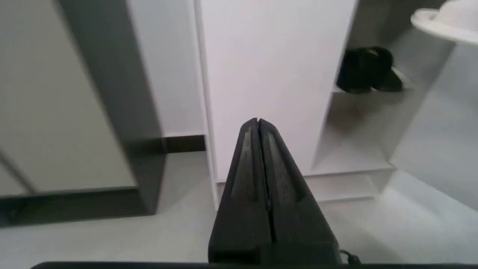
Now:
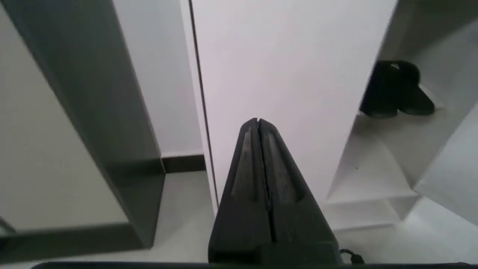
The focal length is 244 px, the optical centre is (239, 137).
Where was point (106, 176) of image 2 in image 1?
[119, 141]
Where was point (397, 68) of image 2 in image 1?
[374, 53]
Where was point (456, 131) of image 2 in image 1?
[422, 107]
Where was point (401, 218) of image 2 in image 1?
[379, 191]
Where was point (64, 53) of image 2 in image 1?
[90, 30]
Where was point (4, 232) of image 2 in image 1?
[25, 191]
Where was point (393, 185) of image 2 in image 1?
[371, 159]
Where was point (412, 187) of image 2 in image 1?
[388, 161]
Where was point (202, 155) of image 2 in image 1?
[202, 136]
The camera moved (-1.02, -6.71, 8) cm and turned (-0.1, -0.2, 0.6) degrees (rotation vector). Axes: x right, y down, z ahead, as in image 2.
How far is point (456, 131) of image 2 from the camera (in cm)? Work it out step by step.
Match in image 1: (422, 107)
Lens distortion: small
With the camera's turn undone = (422, 107) rotated by (0.1, 0.2, -0.6) degrees = (423, 105)
Parallax in x = 423 − 456 = -33 px
Pixels from centre = 423 − 239 = 184 px
Depth = (focal length × move right − pixels from centre × move ahead) / parallax = (244 × (-1.02) − 184 × 8) / (-33) = (-248.88 − 1472) / (-33) = -1720.88 / (-33) = 52.1 cm
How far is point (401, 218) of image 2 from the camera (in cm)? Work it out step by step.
Match in image 1: (379, 191)
Lens distortion: small
With the camera's turn undone = (379, 191) rotated by (0.1, 0.2, -0.6) degrees = (381, 189)
Parallax in y = 189 − 218 = -29 px
Pixels from centre = 189 − 137 = 52 px
Depth = (focal length × move down − pixels from centre × move ahead) / parallax = (244 × (-6.71) − 52 × 8) / (-29) = (-1637.24 − 416) / (-29) = -2053.24 / (-29) = 70.8 cm
